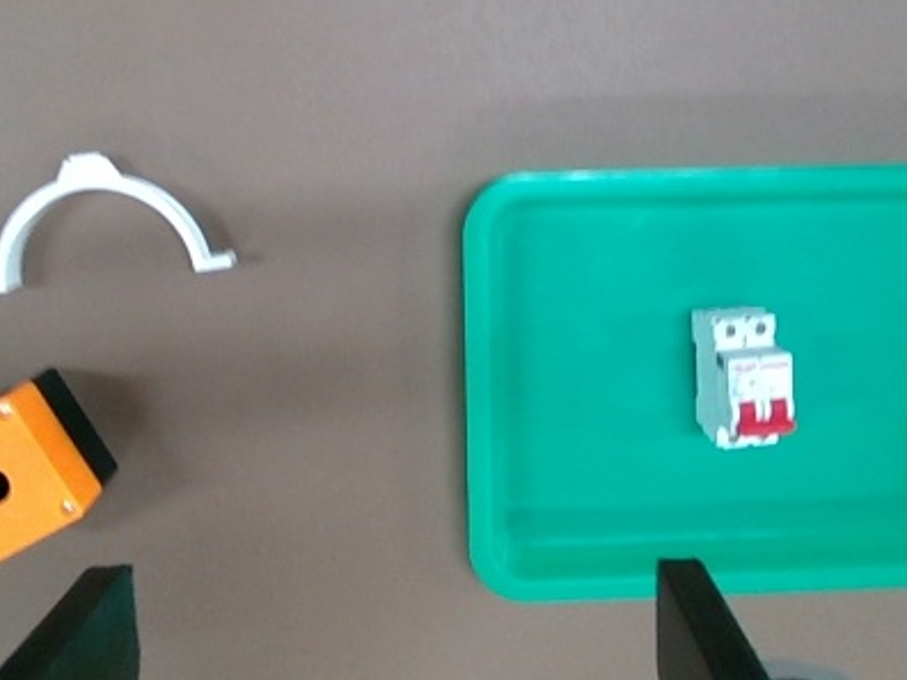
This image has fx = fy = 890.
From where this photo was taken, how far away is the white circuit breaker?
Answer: The white circuit breaker sits about 486 mm away.
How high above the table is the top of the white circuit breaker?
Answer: Its top is 66 mm up.
